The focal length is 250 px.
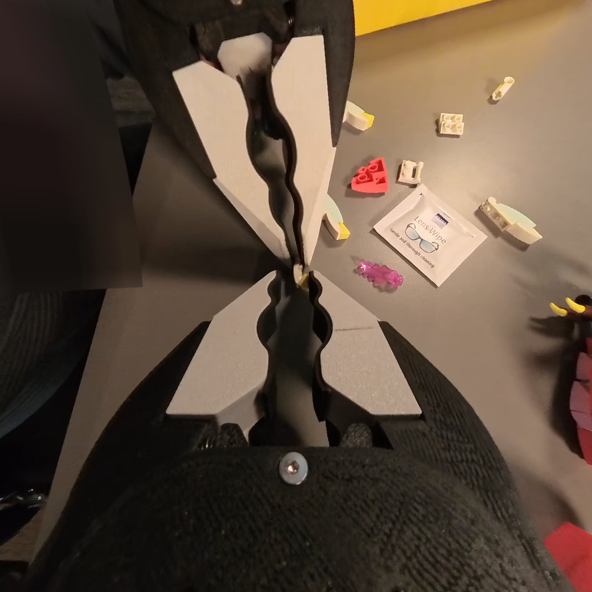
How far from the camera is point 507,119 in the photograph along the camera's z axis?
0.190 meters

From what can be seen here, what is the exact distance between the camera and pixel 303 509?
0.146ft

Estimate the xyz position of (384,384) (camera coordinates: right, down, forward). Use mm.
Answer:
(25, 26, 71)

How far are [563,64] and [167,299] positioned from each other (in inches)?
14.21

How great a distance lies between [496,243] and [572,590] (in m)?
0.169

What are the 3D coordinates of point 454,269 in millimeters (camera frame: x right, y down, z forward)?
(100, -16, 156)

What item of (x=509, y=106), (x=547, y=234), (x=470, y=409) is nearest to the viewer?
(x=470, y=409)

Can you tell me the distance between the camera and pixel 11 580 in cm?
17.5

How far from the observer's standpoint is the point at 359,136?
0.187 meters

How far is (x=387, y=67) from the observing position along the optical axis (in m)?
0.207

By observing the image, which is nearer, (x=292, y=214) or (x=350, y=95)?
(x=292, y=214)

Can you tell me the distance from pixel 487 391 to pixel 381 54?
0.884 feet

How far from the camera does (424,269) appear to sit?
15.5 cm

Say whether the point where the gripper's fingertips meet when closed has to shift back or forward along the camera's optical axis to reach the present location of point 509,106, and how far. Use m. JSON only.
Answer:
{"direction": "forward", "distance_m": 0.040}

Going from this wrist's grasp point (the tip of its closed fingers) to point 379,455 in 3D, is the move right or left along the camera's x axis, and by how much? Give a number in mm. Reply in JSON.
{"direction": "right", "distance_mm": 18}

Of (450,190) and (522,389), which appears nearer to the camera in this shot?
(522,389)

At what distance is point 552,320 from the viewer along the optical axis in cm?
14.6

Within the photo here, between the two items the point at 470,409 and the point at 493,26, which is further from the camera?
the point at 493,26

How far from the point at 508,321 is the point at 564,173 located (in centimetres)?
12.3

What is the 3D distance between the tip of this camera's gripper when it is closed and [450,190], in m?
0.125

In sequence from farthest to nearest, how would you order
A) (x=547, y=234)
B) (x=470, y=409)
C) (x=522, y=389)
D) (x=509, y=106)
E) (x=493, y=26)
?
(x=493, y=26)
(x=509, y=106)
(x=547, y=234)
(x=522, y=389)
(x=470, y=409)

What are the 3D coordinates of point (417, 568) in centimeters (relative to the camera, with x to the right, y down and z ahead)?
(1.9, 4.2, 3.8)

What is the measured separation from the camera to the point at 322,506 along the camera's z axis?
45 millimetres

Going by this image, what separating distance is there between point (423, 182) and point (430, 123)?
0.056 metres

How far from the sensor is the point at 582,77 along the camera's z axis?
0.658 ft

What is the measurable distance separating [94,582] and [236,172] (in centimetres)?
13.1

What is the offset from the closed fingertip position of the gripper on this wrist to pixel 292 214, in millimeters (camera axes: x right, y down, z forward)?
(-2, -42, 16)
